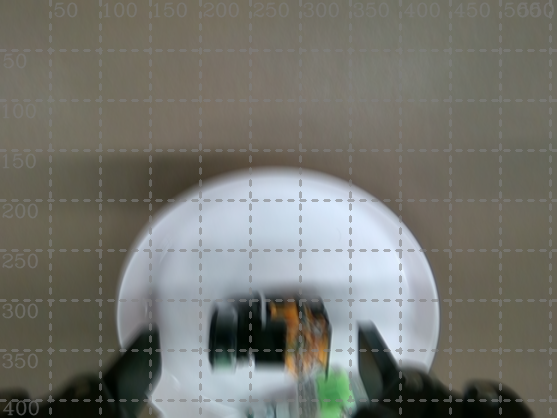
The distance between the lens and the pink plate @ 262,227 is 20 centimeters.
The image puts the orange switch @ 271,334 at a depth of 18 centimeters.
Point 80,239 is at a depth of 20 centimeters.
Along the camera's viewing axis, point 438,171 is 19 centimeters out.
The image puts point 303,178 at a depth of 18 centimeters.
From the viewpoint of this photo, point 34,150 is 19 centimeters away.
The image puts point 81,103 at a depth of 18 centimeters.
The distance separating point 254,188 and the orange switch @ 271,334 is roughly 8 centimeters.
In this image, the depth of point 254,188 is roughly 19 centimeters.
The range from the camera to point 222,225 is 19 centimeters.
